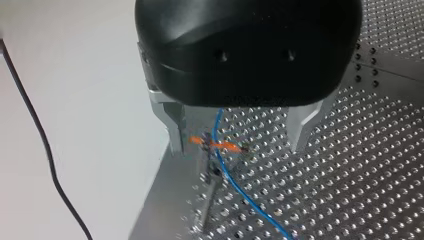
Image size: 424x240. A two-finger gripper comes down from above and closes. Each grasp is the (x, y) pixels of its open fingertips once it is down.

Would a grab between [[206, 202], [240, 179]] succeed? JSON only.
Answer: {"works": false, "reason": "slips"}

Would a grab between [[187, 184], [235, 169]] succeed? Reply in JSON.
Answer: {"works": true}

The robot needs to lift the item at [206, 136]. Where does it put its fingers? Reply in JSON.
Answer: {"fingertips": [[189, 178], [223, 158]]}

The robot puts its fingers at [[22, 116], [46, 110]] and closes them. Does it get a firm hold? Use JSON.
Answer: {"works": true}

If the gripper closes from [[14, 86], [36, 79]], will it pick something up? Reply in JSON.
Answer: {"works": false, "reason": "off_balance"}

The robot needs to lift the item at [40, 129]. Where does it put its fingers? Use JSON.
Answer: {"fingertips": [[17, 112], [45, 103]]}

